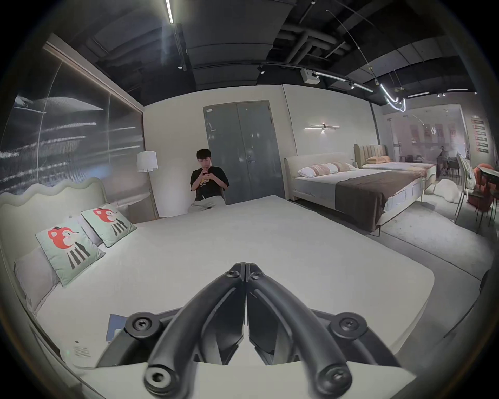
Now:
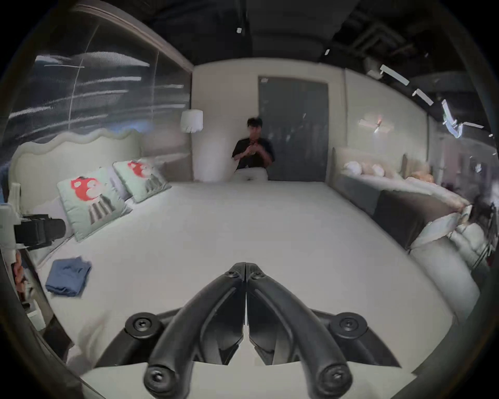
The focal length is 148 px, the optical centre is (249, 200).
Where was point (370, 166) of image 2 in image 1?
[323, 166]
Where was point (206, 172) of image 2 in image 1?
[168, 208]
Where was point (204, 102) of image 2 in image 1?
[156, 141]
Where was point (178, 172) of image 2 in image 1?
[140, 214]
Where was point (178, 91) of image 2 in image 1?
[131, 133]
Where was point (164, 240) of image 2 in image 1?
[135, 272]
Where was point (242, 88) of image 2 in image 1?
[190, 121]
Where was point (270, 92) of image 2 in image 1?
[216, 120]
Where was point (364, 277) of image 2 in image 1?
[310, 265]
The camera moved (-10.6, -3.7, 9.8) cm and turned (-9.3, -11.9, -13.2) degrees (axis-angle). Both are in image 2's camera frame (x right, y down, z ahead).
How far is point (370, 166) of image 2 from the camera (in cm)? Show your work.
Match in image 1: (323, 166)
Lens distortion: too large to triangulate
Depth by eye ≈ 219.6 cm
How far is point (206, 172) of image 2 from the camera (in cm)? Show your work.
Match in image 1: (168, 208)
Lens distortion: too large to triangulate
Depth by eye ≈ 295.3 cm
